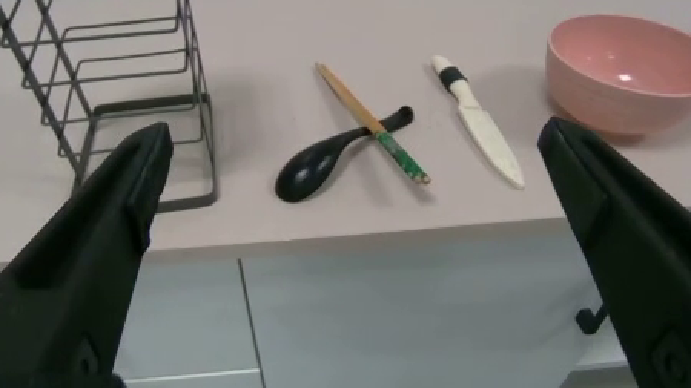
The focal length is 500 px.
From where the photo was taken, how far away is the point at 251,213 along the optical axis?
402mm

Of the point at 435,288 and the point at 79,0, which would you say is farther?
the point at 79,0

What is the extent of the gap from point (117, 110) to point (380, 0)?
39.1 cm

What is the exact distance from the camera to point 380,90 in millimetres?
530

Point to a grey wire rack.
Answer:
(97, 23)

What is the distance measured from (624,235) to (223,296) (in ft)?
1.27

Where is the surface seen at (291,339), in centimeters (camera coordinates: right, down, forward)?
(-5.7, 14.7, 51.0)

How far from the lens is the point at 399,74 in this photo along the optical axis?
553mm

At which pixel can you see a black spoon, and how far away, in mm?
(329,161), 414 mm

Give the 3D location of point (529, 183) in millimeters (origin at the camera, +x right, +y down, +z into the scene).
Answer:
(155, -10, 434)

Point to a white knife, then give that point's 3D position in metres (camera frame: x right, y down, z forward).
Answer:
(479,121), at (0.126, -0.069, 0.479)

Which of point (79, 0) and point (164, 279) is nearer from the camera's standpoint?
point (164, 279)

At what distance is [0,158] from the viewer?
1.450ft

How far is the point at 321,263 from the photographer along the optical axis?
42.1 cm

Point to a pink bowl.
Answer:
[629,70]

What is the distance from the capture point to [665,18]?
2.183 ft

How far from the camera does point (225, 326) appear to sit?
0.48m

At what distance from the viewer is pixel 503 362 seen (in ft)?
2.03

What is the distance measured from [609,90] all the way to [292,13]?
408 millimetres

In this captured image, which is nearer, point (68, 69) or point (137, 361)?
point (68, 69)

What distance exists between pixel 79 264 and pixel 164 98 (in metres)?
0.45
